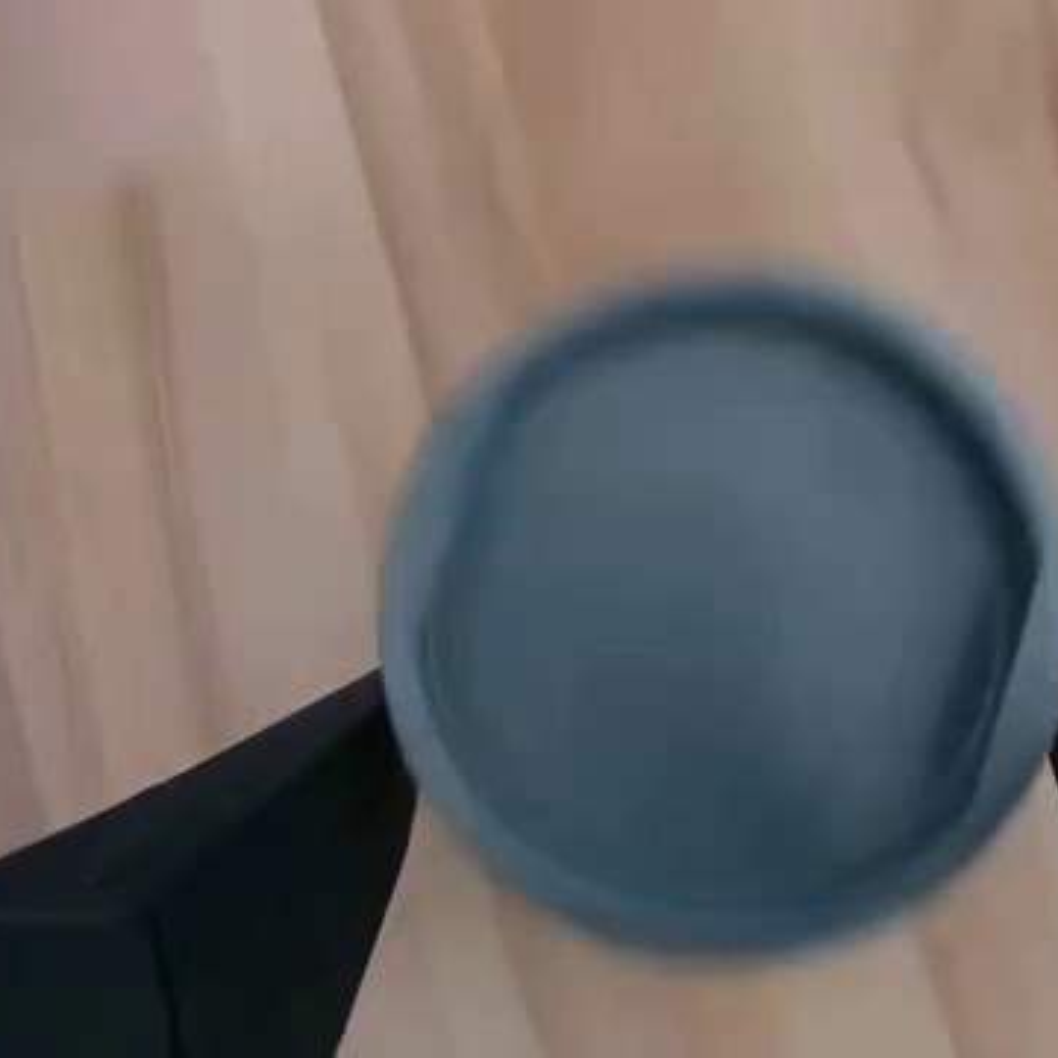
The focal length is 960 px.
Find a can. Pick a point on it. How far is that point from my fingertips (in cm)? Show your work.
Where the fingertips would meet: at (753, 697), depth ≈ 10.9 cm
Can: at (727, 601), depth ≈ 9.3 cm
Forward = object depth − fingertip depth = 9.3 − 10.9 = -1.6 cm
Right of the fingertips ≈ -0.4 cm
Down from the fingertips ≈ -1.2 cm
Distance = √(forward² + right² + down²) = √((-1.6)² + (-0.4)² + (-1.2)²) = 2.0 cm
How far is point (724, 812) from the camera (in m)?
0.091
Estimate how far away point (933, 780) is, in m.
0.092
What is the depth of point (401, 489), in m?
0.146
